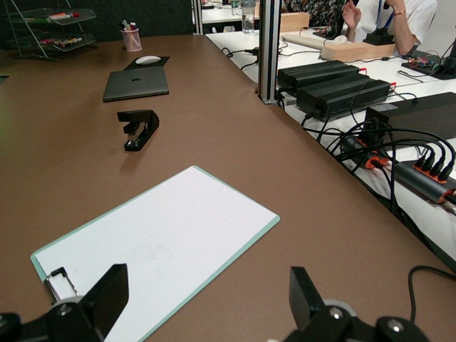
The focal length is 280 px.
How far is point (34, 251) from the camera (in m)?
0.40
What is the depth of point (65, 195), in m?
0.51
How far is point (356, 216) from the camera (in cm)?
43.6
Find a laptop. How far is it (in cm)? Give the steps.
Position in the image: (130, 83)
Endpoints: (105, 87), (166, 79)
Size in pixels = √((166 - 105)² + (87 - 79)²) = 62 px
Real size ≈ 21.3 cm
Distance = focal length × real size / size in pixels = 280 × 21.3 / 62 = 96.2 cm
